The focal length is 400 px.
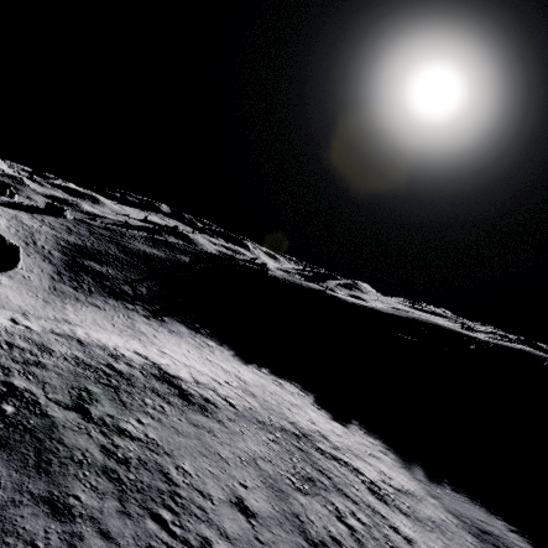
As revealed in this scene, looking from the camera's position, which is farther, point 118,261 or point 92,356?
point 118,261

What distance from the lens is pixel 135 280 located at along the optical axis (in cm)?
4466

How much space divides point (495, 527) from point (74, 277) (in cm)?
3792

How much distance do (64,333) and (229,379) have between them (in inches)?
463

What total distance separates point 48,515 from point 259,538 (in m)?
7.19

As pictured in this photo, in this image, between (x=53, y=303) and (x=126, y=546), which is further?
(x=53, y=303)

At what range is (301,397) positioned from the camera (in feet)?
102

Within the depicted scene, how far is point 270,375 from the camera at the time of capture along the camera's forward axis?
110 ft

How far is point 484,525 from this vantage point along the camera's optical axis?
22447mm

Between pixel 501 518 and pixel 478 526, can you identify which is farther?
pixel 501 518

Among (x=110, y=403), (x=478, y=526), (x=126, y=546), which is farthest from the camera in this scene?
(x=478, y=526)

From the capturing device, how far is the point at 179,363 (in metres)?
27.4

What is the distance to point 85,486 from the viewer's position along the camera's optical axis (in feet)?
41.9

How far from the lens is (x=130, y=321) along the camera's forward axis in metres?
33.4

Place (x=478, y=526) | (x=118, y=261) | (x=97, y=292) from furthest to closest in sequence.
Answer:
(x=118, y=261) > (x=97, y=292) > (x=478, y=526)

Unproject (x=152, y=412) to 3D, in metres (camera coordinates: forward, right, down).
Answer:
(18.97, -6.12, 6.96)

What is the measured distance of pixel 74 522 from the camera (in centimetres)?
1130

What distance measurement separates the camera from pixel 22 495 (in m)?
11.4

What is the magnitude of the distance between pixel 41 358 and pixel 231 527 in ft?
44.4

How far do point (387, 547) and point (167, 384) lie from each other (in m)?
13.6

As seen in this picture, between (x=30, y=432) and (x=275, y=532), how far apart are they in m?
10.1

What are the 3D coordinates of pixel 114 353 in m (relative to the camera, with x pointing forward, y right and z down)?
(24.57, -10.46, 5.20)

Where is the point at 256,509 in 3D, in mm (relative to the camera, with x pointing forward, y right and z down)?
(15350, -763, 9331)
